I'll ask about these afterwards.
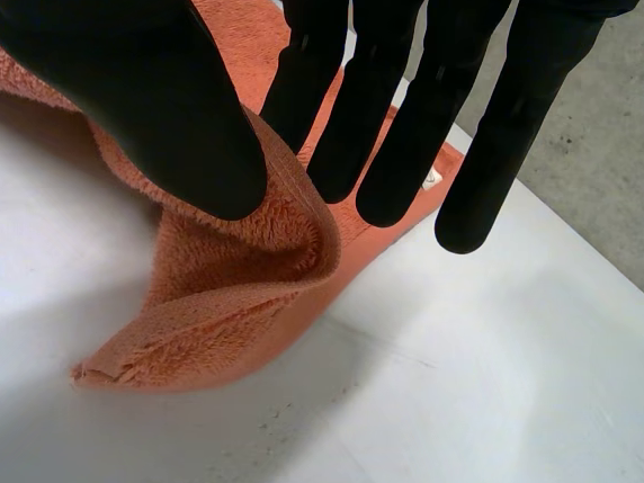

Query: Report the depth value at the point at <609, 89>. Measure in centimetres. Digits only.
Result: 53.2
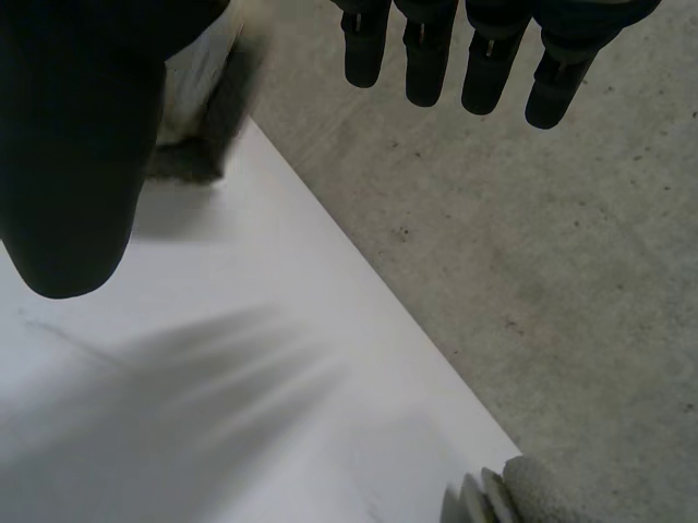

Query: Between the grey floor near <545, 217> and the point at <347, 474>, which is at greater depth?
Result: grey floor near <545, 217>
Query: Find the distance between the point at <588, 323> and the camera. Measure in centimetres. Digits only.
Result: 57.8
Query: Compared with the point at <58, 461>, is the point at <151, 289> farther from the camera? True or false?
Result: True.
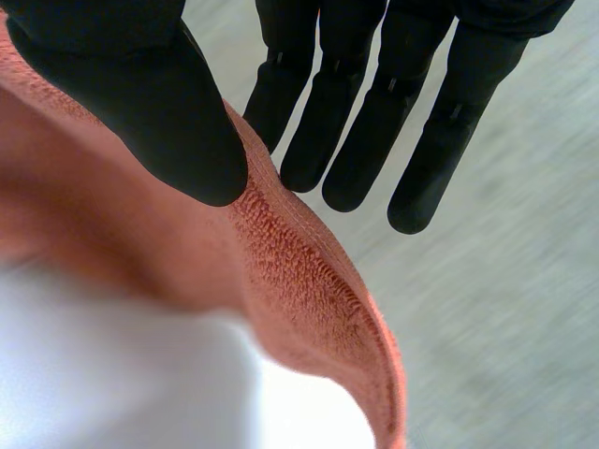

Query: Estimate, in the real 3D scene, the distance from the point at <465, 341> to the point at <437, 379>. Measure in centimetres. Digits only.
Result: 7.4
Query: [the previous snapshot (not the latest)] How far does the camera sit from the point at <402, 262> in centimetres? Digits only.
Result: 66.8
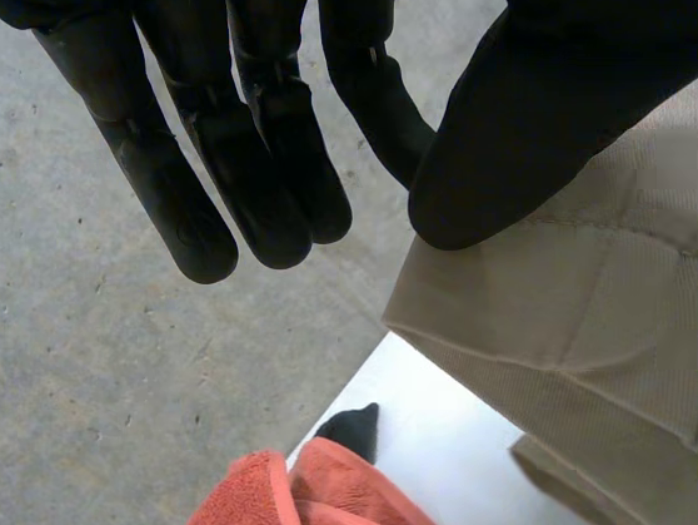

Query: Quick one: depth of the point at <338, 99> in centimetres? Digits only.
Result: 57.1
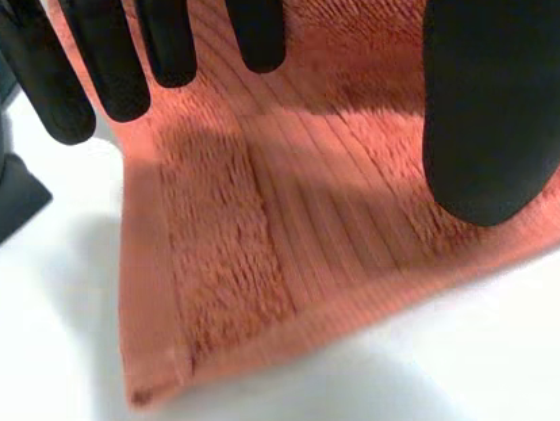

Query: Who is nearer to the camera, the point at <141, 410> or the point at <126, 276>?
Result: point at <141, 410>
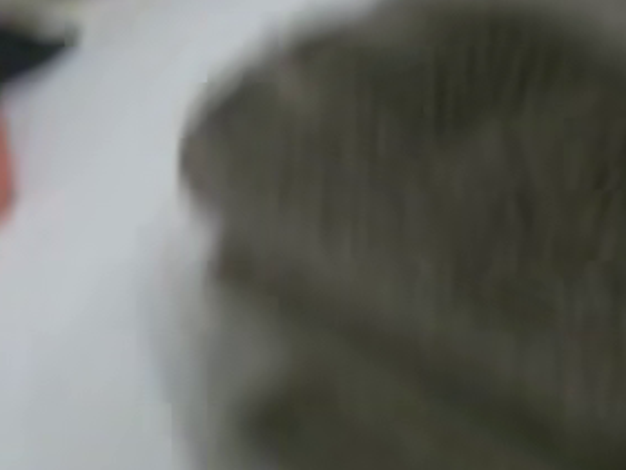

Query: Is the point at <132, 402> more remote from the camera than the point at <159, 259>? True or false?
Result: False.
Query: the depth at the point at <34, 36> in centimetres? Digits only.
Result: 50.6
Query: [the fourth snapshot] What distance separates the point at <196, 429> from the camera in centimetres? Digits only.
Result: 49.2
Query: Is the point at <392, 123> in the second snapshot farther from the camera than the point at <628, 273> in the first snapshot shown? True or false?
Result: True.
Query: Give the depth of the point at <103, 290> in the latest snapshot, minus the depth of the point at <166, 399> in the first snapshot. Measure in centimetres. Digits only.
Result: 12.9
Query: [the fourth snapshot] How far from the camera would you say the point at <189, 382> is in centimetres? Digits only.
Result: 49.4
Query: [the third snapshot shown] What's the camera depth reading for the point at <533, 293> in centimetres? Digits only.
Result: 53.8
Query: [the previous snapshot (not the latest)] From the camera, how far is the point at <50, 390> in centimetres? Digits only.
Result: 13.6
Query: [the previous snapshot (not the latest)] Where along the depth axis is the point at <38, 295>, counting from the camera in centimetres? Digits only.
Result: 16.3
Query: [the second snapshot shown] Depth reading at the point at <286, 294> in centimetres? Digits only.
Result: 39.4
